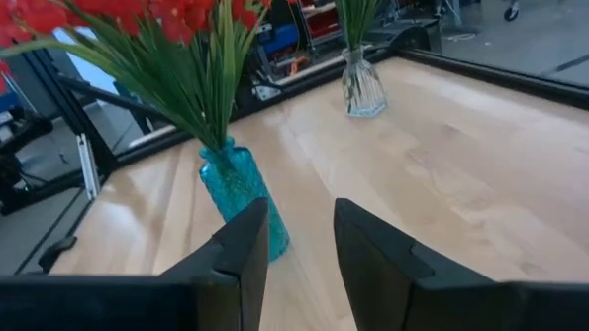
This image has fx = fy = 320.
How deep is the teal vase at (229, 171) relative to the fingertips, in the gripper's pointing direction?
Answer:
17 cm
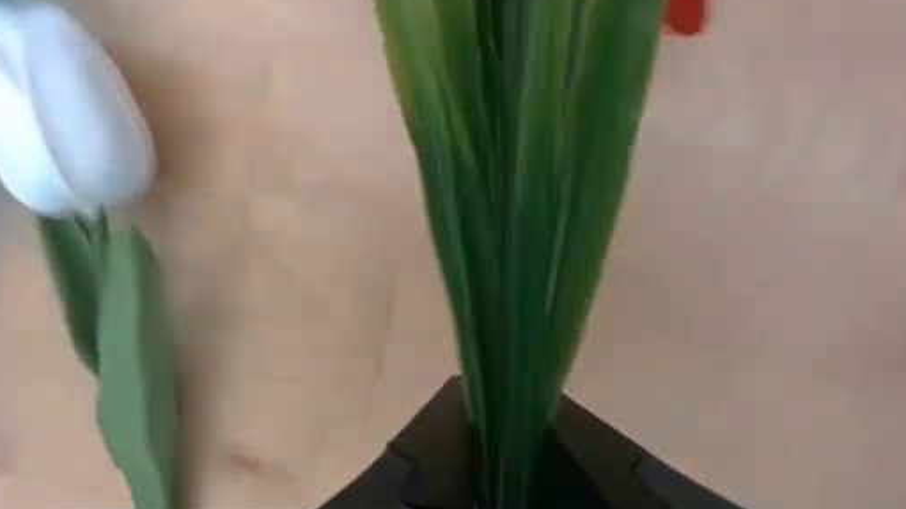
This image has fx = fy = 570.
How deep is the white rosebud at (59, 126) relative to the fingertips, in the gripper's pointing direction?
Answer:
3 cm
